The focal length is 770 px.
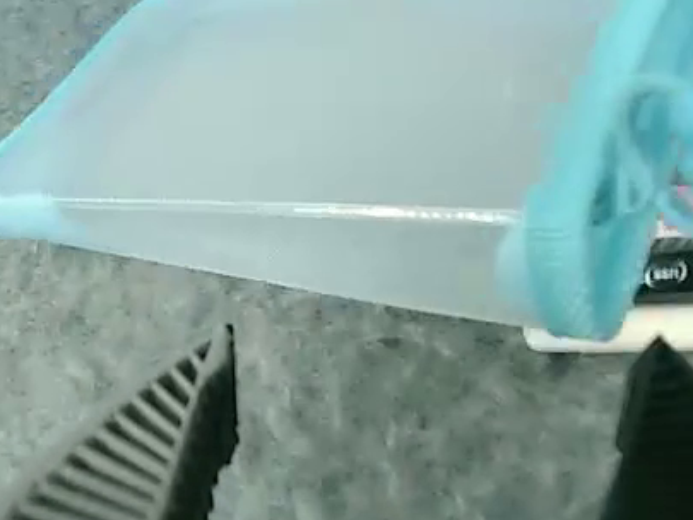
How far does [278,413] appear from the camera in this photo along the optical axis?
8.91 inches

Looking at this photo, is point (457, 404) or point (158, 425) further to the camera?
point (457, 404)

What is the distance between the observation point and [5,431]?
240mm

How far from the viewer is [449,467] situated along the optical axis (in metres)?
0.213

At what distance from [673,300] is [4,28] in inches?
10.63

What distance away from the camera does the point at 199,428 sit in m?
0.103

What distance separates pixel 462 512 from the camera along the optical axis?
0.208 meters

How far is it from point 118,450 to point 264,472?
0.130 metres

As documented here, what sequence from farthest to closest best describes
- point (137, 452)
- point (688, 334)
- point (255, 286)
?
point (255, 286)
point (688, 334)
point (137, 452)

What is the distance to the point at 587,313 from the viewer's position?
138mm

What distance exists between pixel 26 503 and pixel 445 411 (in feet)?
0.482

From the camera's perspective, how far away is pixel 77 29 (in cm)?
30.1

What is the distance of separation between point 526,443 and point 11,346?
163 mm

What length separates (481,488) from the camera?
0.209m

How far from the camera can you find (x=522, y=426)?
0.698 ft

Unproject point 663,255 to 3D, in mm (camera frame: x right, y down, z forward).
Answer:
(88, -1, 220)

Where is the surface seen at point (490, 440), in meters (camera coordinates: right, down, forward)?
(0.039, 0.048, 0.213)

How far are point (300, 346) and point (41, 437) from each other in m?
0.084

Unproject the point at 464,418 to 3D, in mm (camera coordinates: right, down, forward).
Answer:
(32, 43, 216)

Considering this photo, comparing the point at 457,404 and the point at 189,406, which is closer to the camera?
the point at 189,406

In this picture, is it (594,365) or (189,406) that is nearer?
(189,406)

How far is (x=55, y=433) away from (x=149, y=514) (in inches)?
6.54

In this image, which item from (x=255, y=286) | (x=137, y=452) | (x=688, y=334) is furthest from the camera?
(x=255, y=286)
